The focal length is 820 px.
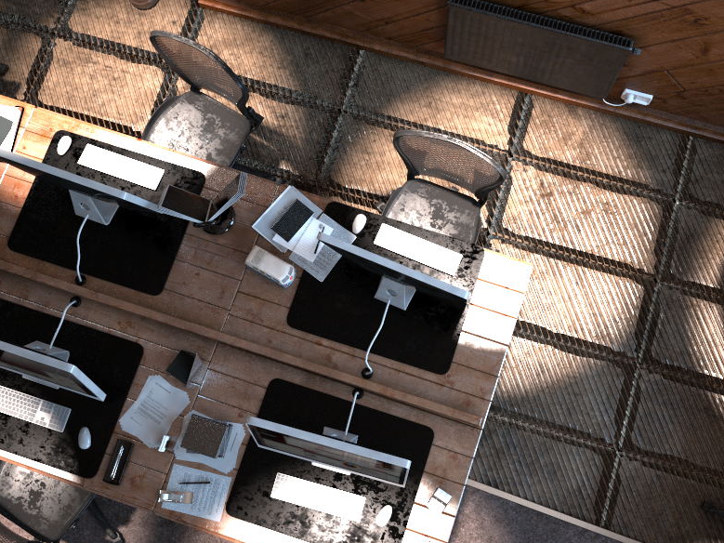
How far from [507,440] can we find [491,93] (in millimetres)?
2133

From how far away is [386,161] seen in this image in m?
5.08

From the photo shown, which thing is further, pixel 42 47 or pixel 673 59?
pixel 42 47

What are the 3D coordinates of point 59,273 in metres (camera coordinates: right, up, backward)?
(-1.52, -0.01, -4.24)

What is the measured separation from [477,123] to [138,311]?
2.36 meters

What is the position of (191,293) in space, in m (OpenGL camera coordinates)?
(-0.85, -0.11, -4.18)

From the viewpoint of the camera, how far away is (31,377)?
4010mm

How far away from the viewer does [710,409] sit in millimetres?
4615

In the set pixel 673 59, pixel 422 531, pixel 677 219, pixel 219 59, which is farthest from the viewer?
pixel 677 219

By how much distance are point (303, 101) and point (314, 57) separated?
0.31 m

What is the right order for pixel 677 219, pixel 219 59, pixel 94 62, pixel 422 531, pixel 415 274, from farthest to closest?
pixel 94 62 > pixel 677 219 > pixel 219 59 > pixel 422 531 > pixel 415 274

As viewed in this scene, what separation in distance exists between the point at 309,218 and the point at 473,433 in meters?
1.35

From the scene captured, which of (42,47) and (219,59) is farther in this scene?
(42,47)

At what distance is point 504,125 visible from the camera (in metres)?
5.10

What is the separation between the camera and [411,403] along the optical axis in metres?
3.90

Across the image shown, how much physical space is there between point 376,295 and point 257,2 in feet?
7.45

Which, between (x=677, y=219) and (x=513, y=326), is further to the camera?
(x=677, y=219)

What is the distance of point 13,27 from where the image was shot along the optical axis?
214 inches

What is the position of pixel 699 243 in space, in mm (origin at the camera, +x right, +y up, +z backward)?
(2016, 170, -4849)

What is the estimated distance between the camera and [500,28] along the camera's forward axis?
4.48 metres

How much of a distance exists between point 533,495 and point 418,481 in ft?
3.26

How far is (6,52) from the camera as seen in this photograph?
5388mm

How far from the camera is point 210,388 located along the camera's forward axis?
4.06m
